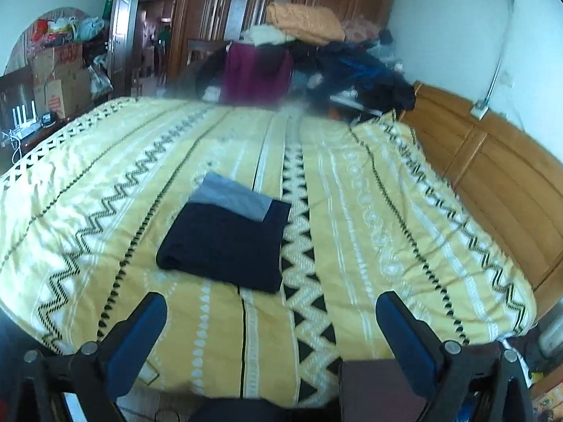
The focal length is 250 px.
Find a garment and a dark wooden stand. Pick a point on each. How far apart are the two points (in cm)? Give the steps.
Garment: pixel (229, 242), depth ≈ 49.3 cm
Dark wooden stand: pixel (377, 413), depth ≈ 23.9 cm
Difference across the image ≈ 31.9 cm
Depth difference = 49.3 − 23.9 = 25.4 cm
Straight-line distance = √(difference across the image² + depth difference²) = √(31.9² + 25.4²) = 40.8 cm
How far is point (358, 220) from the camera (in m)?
0.685
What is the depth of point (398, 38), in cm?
138.2
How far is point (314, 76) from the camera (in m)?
1.436
